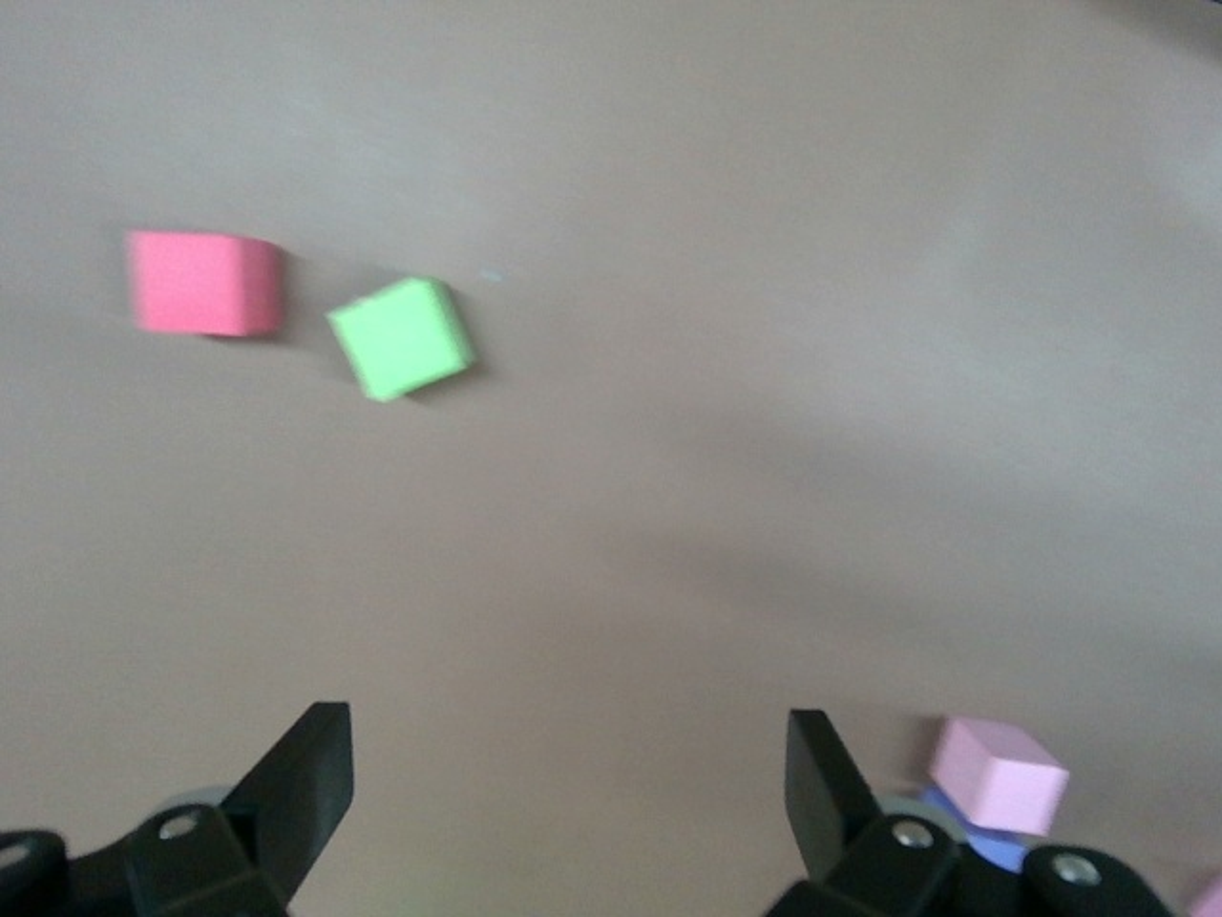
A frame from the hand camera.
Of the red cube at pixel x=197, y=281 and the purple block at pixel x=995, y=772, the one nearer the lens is the red cube.
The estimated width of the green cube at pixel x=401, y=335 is 7.4 centimeters.
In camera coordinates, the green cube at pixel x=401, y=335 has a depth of 47.5 centimeters.
